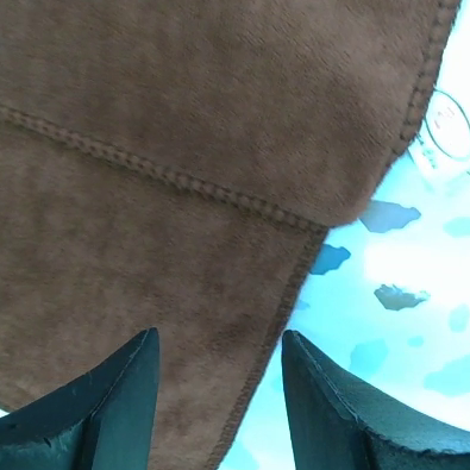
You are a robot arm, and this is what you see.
* **range to the brown towel at (x=86, y=170) from gripper tips:** 8.1 cm
